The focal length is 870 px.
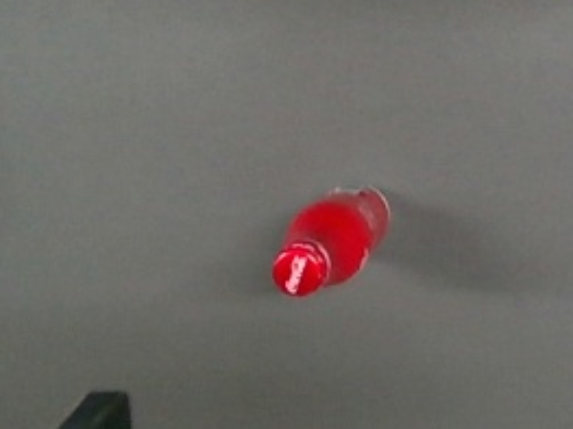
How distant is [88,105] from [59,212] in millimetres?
85

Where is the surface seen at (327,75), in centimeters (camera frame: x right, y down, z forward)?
(3.0, -10.3, 63.8)

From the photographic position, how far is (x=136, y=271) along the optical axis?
69.8 centimetres

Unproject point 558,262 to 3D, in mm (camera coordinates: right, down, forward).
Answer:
(198, 37, 621)

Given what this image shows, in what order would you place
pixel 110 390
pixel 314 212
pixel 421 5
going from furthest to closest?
1. pixel 110 390
2. pixel 421 5
3. pixel 314 212

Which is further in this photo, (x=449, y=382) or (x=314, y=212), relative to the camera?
(x=449, y=382)

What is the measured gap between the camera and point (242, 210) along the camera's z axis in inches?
26.34

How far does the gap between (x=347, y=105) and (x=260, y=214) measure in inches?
4.18

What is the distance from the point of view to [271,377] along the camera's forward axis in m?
0.688

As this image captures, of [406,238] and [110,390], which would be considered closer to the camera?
[406,238]

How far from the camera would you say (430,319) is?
64.9 centimetres

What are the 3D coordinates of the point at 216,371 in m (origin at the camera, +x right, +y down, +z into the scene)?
(-0.051, 0.118, 0.698)

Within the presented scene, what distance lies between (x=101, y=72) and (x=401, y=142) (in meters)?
0.234

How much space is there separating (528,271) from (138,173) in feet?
0.993

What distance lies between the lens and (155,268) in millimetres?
693

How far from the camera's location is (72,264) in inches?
27.90

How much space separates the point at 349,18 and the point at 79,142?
22.8cm

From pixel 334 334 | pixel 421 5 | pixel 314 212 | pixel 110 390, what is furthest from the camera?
pixel 110 390

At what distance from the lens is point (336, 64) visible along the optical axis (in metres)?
0.635

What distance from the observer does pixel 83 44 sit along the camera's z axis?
67.7 cm

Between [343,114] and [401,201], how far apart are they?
3.06 inches

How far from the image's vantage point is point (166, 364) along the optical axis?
0.707 meters
